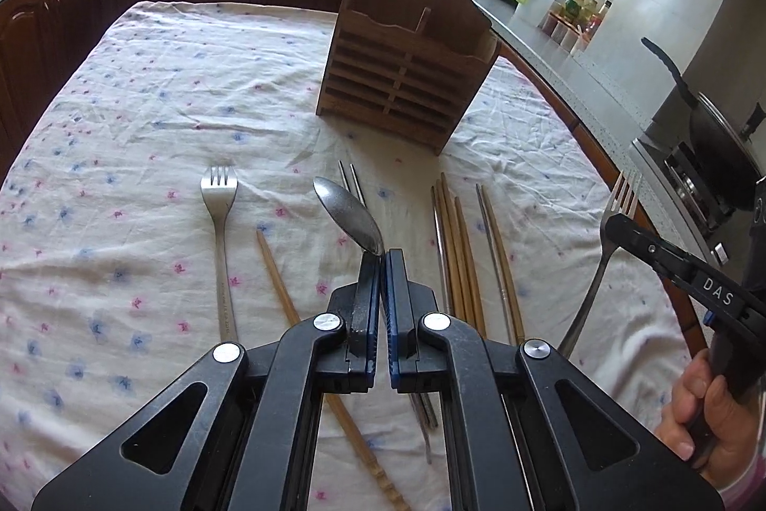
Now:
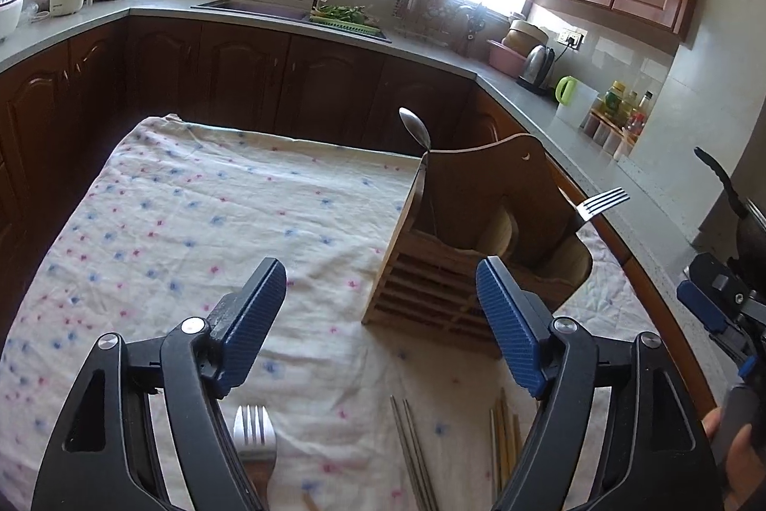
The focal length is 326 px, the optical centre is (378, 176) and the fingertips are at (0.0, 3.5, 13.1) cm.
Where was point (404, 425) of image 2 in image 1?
[349, 181]
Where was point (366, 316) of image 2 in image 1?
[319, 105]
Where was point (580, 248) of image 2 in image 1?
[492, 41]
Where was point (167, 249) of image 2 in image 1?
[158, 75]
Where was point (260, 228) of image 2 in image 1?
[235, 57]
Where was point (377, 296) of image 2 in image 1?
[326, 78]
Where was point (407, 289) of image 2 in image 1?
[348, 67]
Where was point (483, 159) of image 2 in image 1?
out of view
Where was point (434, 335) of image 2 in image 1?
[377, 121]
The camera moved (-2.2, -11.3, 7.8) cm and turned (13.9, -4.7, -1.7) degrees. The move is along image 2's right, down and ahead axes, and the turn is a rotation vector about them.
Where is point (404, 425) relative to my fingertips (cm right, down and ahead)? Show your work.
Same point in image 1: (349, 181)
Lens distortion: too large to triangulate
Depth: about 19.1 cm
Right of the camera: about 2.0 cm
Down from the camera: about 18.7 cm
From the fingertips = (right, down, depth) - fingertips = (2.0, 18.7, 19.1) - (0.0, 3.5, 13.1) = (2.0, 15.2, 6.0) cm
Between the fingers? no
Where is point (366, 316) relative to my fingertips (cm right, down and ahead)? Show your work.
Same point in image 1: (319, 105)
Lens distortion: too large to triangulate
Depth: about 25.8 cm
Right of the camera: about -1.0 cm
Down from the camera: about 11.9 cm
From the fingertips = (right, down, depth) - fingertips = (-1.0, 11.9, 25.8) - (0.0, 3.5, 13.1) = (-1.0, 8.4, 12.7) cm
Between the fingers? no
